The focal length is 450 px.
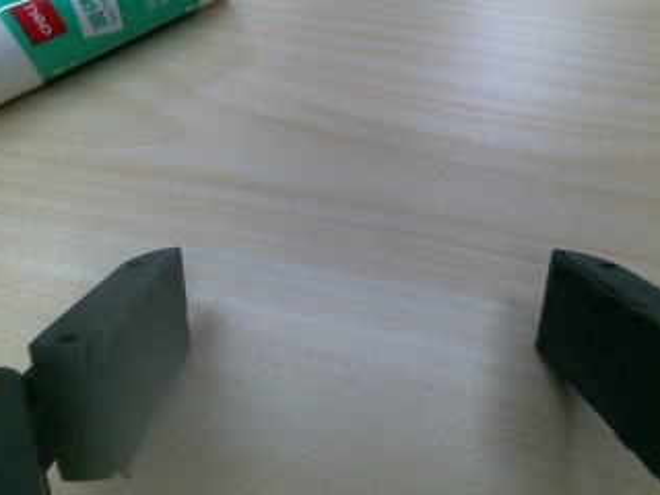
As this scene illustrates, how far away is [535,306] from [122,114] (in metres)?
0.13

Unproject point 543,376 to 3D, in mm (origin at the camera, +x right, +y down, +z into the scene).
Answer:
(48, 29, 102)

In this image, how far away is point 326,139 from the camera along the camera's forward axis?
0.13 m

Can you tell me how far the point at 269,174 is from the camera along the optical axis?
12.7 cm

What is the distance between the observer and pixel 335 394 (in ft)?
0.32

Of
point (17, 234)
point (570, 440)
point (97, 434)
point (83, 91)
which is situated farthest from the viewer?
point (83, 91)

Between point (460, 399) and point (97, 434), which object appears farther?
point (460, 399)

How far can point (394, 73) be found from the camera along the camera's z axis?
14.7 cm

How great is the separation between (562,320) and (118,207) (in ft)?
0.36

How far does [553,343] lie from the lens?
0.09 meters

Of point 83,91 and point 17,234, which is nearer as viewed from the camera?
point 17,234

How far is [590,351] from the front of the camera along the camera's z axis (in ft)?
0.25

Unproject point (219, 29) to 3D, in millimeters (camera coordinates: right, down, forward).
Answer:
(-39, -77, 156)

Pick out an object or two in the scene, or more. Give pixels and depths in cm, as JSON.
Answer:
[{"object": "white-capped green-and-white glue stick", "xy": [44, 40], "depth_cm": 12.8}]

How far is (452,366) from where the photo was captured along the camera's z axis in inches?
4.03

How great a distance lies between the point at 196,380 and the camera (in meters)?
0.10

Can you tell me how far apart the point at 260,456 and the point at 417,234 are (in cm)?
6.5

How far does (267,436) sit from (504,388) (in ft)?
0.17
